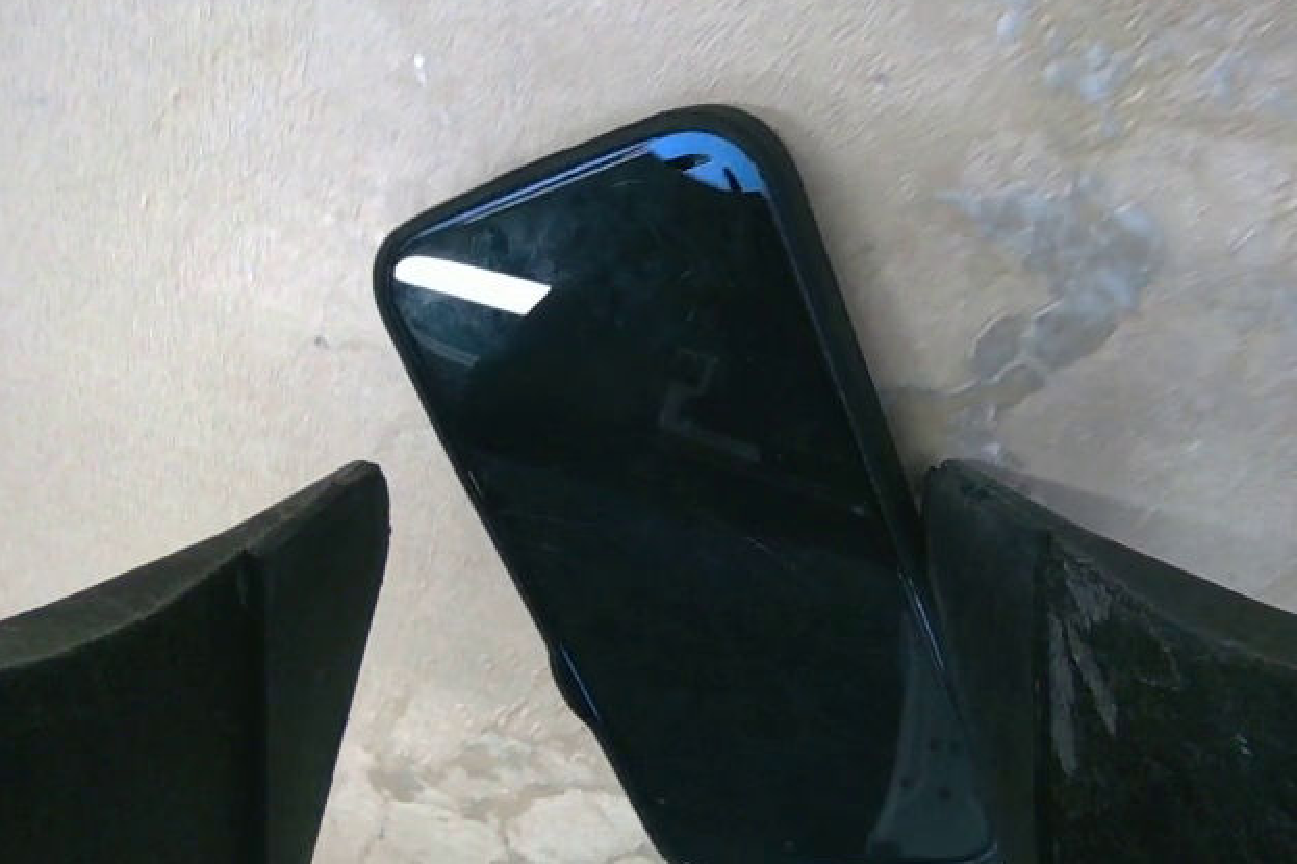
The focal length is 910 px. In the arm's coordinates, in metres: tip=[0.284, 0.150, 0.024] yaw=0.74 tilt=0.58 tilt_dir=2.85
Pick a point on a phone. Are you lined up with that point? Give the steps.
Phone: pixel (683, 498)
Spot straight below the gripper: (658, 472)
Gap right in the image ≈ 0.004 m
Gap up in the image ≈ -0.005 m
Image right, in the arm's axes = (cos(yaw), sin(yaw)) = (cos(0.74), sin(0.74)) = (0.738, 0.674)
Image up, in the arm's axes = (-sin(yaw), cos(yaw)) = (-0.674, 0.738)
Move = gap right × image right + gap up × image up = 0.004 × (0.738, 0.674) + (-0.005) × (-0.674, 0.738) = (0.006, -0.001) m
Target = tip + move = (0.284, 0.150) + (0.006, -0.001) = (0.290, 0.149) m
Length of the move = √(0.006² + (-0.001)²) = 0.006 m
Lined up (within 0.02 m)? 0.006 < 0.02, so yes
